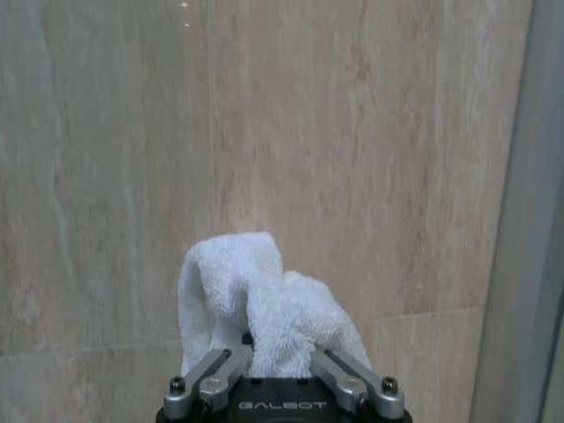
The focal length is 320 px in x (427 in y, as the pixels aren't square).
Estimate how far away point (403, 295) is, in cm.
27.5
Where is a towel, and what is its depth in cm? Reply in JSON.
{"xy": [234, 289], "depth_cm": 18.9}
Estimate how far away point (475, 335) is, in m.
0.292
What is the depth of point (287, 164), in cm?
24.1
